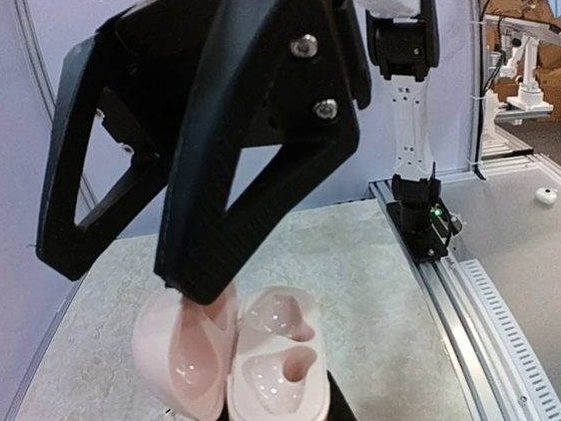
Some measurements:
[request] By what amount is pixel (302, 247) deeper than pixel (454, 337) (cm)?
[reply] 25.0 cm.
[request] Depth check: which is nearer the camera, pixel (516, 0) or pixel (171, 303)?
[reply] Pixel (171, 303).
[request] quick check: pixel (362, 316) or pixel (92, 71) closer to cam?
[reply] Pixel (92, 71).
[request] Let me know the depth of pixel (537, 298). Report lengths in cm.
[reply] 43.8 cm.
